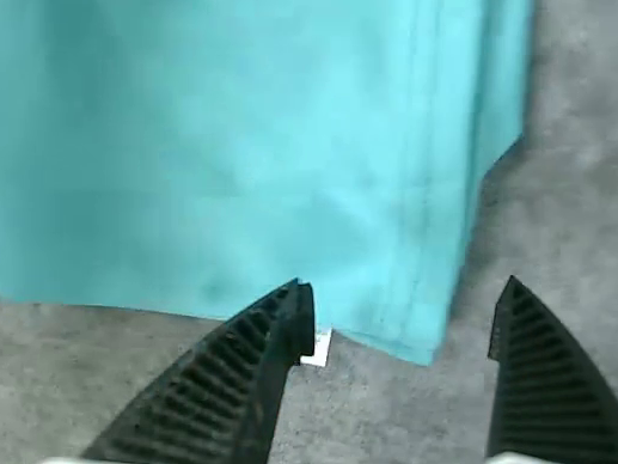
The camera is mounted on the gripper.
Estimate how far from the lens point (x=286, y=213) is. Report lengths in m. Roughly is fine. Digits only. 0.18
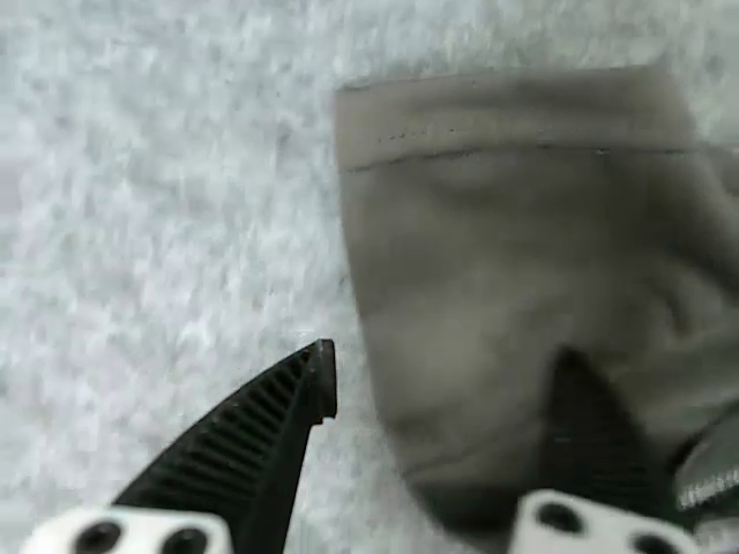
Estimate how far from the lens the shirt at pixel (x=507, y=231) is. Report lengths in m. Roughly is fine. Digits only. 0.13
